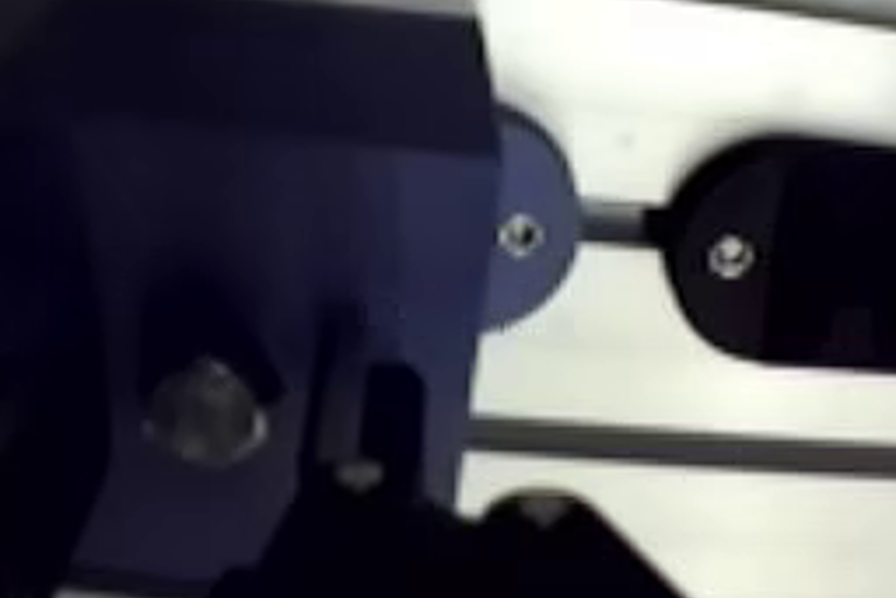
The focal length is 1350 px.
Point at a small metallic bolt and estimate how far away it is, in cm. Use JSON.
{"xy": [204, 417], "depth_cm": 18.0}
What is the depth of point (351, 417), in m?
0.171
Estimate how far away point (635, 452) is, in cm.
28.2
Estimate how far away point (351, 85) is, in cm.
19.6
